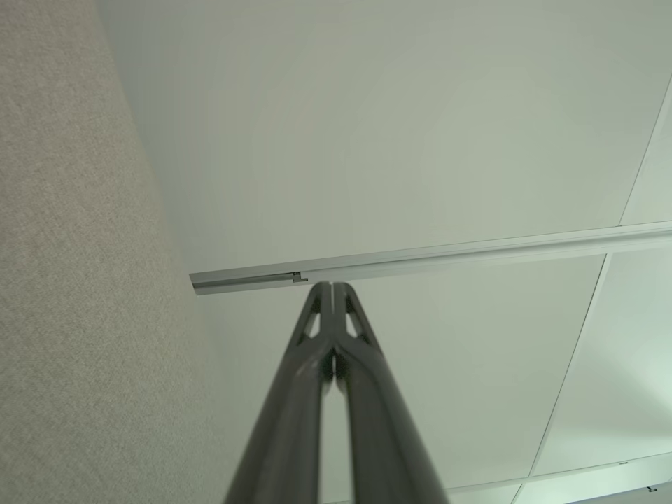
In this image, the depth of the surface at <249, 79> is roughly 48cm.
Measured from the camera, the surface at <528, 328> is 73cm away.
The estimated depth of the surface at <501, 196> from the camera is 57cm.
Along the camera's viewing axis, the surface at <36, 404> is 17cm out.
In camera coordinates, the surface at <127, 486> has a depth of 23cm.
Looking through the camera, the surface at <433, 57> is about 46cm away.
The surface at <127, 214> lies at roughly 26cm from the camera.
